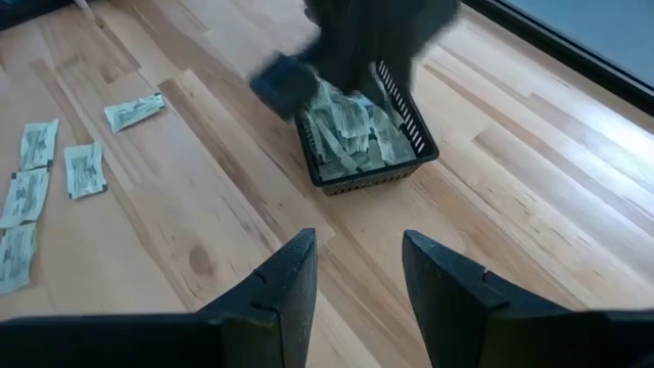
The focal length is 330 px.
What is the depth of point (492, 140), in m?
0.357
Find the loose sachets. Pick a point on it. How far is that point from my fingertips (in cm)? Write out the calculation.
Where the fingertips would meet: at (365, 241), depth ≈ 10.9 cm
Loose sachets: at (84, 168), depth ≈ 33.6 cm
Ahead = object depth - fingertip depth = 33.6 - 10.9 = 22.7 cm
Right of the fingertips ≈ -26.4 cm
Down from the fingertips ≈ -3.5 cm
Distance = √(ahead² + right² + down²) = √(22.7² + (-26.4)² + (-3.5)²) = 35.0 cm
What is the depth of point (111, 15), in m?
0.455
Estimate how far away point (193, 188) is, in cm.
32.8
